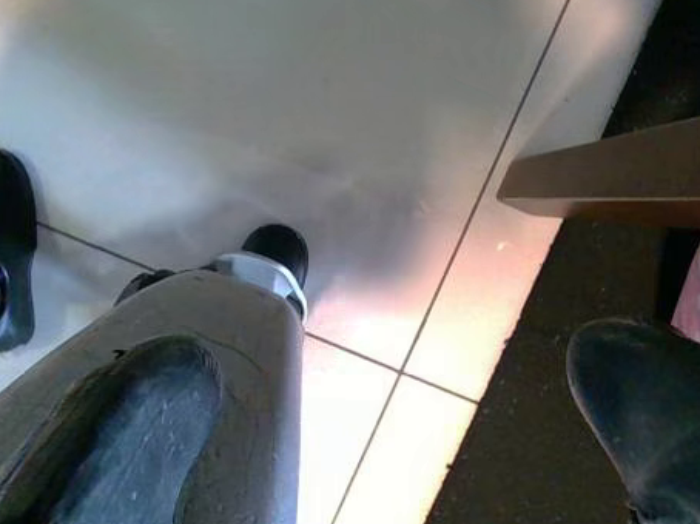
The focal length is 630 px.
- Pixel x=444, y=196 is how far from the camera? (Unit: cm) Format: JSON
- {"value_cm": 59.1}
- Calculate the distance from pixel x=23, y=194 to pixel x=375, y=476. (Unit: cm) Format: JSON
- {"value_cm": 43.1}
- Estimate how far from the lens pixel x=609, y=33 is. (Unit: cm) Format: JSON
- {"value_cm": 57.7}
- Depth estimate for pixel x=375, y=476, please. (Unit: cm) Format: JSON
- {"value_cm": 61.4}
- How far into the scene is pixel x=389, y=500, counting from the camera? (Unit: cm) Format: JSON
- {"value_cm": 61.4}
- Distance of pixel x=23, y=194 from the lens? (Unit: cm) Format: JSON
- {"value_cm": 57.8}
